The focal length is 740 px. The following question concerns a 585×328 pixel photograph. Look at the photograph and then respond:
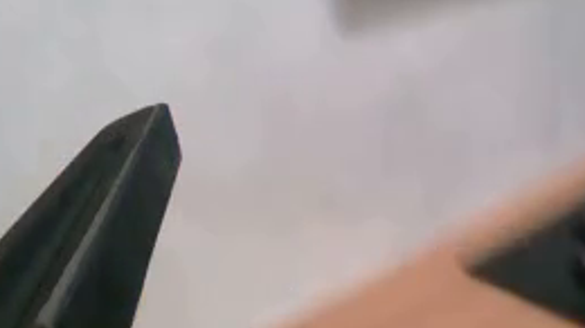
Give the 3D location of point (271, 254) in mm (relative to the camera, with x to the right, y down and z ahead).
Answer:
(-20, 103, 849)

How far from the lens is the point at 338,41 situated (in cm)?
82.2

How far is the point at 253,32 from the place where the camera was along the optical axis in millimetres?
754

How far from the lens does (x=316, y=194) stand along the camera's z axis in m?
0.867

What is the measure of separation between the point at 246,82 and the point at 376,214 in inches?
10.86

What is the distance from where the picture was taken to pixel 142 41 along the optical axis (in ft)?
2.263

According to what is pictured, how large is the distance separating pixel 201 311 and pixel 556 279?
411mm

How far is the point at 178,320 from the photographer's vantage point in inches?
30.80

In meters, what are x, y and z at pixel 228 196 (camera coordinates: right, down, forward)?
(-0.063, 0.034, 0.793)

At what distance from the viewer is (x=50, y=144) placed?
66.4 centimetres

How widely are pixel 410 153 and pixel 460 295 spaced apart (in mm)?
196

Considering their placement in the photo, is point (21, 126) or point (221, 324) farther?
point (221, 324)

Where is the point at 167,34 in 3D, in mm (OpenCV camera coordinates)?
(-112, -120, 703)

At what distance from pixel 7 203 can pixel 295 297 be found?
353 millimetres

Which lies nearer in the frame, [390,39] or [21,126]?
[21,126]

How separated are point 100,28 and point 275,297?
0.368 meters

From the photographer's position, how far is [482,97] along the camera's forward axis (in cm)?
100.1

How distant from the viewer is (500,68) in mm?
1001

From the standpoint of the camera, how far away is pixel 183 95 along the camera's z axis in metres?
0.721

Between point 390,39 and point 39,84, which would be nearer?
point 39,84

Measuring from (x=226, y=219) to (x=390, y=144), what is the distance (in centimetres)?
24.0
